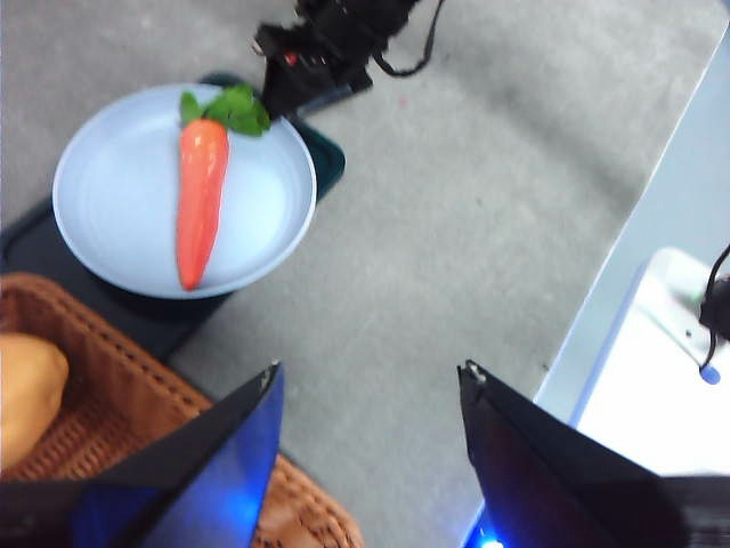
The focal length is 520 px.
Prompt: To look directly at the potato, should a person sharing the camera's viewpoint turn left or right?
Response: left

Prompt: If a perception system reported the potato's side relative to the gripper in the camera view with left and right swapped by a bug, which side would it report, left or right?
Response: right

